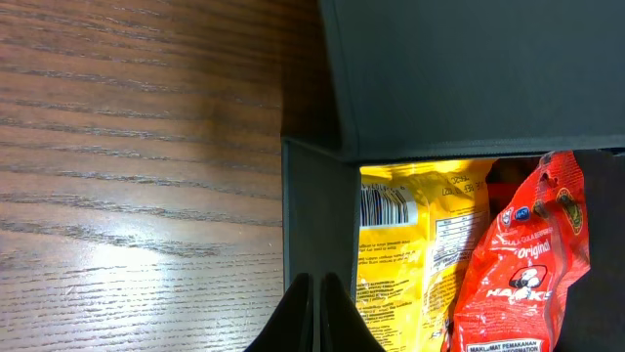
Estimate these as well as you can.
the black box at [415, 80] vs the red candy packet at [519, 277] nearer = The black box.
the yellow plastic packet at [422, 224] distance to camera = 5.9 inches.
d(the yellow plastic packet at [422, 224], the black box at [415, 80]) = 3.0 inches.
